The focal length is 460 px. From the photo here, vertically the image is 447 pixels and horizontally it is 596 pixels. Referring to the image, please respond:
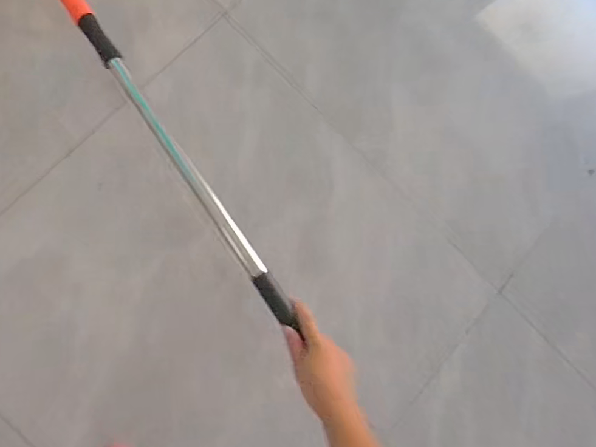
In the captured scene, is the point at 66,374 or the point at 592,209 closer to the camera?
the point at 66,374

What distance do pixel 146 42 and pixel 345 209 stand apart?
52.6 cm

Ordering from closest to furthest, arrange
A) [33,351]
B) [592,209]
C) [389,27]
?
[33,351] < [389,27] < [592,209]

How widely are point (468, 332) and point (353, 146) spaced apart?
17.75 inches

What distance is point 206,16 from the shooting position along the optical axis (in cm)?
88.8

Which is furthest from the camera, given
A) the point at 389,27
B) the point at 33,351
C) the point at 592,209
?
the point at 592,209

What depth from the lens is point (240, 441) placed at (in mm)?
887

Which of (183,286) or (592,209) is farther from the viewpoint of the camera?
(592,209)

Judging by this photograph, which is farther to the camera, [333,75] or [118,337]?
[333,75]

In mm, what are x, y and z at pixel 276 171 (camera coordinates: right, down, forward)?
(-46, -105, 903)

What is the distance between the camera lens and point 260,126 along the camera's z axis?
889 mm

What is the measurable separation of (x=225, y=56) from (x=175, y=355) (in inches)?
22.88

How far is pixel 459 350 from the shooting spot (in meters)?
1.03

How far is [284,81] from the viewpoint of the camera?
3.032 ft

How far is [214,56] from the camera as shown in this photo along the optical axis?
0.86m

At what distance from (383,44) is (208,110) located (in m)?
0.37

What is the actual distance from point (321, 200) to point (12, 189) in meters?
0.59

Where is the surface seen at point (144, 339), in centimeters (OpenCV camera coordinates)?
(-28.7, 21.3, 83.6)

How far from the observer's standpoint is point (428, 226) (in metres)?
0.98

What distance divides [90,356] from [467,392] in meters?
0.78

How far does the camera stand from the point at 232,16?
905 millimetres

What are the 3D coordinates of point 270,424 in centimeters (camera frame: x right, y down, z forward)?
(-5.8, 36.7, 88.6)

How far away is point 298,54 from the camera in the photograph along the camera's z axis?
929 millimetres
